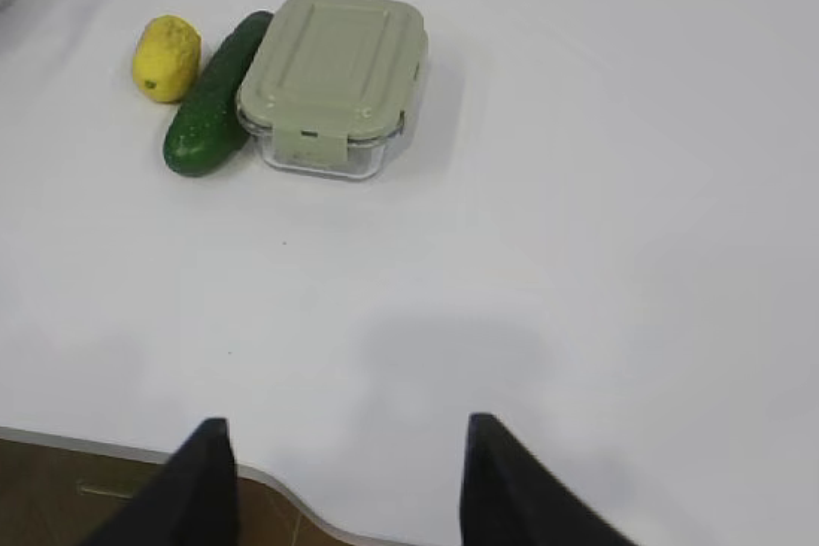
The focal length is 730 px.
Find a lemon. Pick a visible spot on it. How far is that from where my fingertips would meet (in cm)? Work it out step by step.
Where the fingertips would meet: pixel (343, 466), depth ≈ 12.1 cm
Lemon: pixel (164, 57), depth ≈ 49.8 cm
Forward = object depth - fingertip depth = 49.8 - 12.1 = 37.7 cm
Right of the fingertips ≈ -12.5 cm
Down from the fingertips ≈ -19.8 cm
Straight-line distance = √(forward² + right² + down²) = √(37.7² + (-12.5)² + (-19.8)²) = 44.4 cm
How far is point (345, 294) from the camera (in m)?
0.428
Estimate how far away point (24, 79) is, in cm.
54.3
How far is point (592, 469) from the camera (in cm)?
36.5
